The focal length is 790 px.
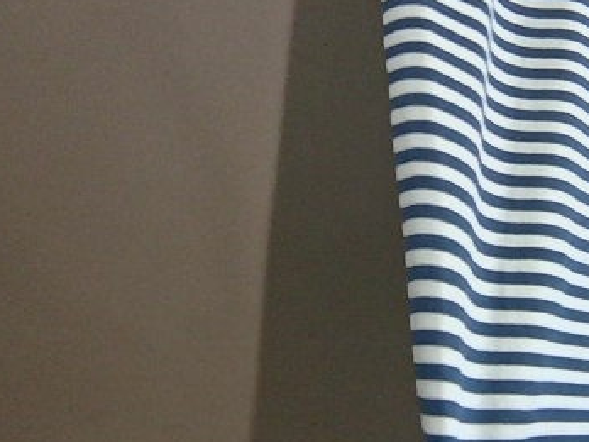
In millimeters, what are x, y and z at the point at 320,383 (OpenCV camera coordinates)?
(8, 45, 223)

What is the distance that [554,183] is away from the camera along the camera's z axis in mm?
215

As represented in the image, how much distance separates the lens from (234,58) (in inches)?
9.08

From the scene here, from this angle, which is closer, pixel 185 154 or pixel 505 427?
pixel 505 427

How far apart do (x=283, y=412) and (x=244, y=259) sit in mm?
44

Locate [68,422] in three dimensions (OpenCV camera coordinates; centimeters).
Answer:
(-6.0, 5.4, 22.3)

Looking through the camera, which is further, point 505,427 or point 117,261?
point 117,261

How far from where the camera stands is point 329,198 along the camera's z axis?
22.7cm

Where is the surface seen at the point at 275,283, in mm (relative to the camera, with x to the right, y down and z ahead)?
(-5, 18, 226)

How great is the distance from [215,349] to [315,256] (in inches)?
1.48

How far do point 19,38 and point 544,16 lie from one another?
0.152m

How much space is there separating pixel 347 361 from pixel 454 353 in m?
0.045

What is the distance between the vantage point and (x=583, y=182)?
0.722 ft

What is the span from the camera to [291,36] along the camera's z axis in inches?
9.10

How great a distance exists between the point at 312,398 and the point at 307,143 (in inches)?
2.85

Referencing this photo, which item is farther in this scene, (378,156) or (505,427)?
(378,156)

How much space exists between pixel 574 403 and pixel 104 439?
12.6 cm

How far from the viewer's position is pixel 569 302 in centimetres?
21.1

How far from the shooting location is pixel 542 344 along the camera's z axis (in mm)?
203

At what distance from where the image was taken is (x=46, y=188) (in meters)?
0.228

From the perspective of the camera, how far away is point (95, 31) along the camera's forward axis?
23.1cm
